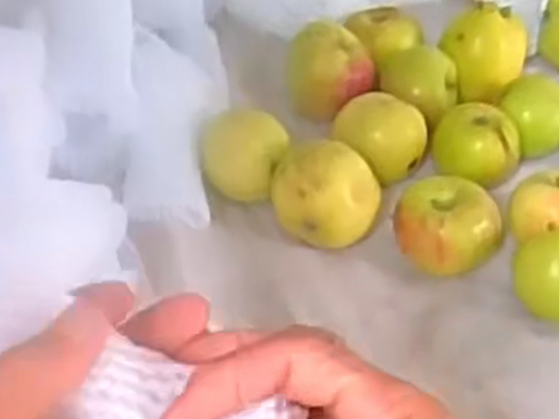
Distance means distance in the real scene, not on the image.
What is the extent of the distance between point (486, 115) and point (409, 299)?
0.151 m

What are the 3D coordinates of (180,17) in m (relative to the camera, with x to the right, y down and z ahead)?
(-0.074, -0.141, 0.731)

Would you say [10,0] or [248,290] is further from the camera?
[10,0]

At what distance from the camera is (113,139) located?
622 mm

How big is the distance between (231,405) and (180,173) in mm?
346

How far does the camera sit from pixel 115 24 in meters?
0.658

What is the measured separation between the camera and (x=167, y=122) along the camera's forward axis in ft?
2.120

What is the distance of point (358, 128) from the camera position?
2.257 feet

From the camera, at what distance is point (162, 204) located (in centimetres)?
61.9

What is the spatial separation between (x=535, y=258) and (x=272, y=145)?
0.603 feet

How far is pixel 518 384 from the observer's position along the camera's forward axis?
0.560m

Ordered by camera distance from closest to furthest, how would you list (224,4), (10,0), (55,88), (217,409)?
(217,409)
(55,88)
(10,0)
(224,4)

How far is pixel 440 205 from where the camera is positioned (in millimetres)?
606

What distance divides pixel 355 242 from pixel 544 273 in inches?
4.67

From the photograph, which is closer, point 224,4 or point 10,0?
point 10,0

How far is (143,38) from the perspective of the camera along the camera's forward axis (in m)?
0.716

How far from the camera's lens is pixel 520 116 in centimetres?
71.2

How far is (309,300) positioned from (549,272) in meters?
0.146

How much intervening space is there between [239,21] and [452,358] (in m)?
0.329

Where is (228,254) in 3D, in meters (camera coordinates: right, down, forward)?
(-0.032, 0.029, 0.615)

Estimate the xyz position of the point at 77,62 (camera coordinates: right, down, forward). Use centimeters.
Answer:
(-12.8, -9.2, 62.1)

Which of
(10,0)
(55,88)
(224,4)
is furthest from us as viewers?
(224,4)
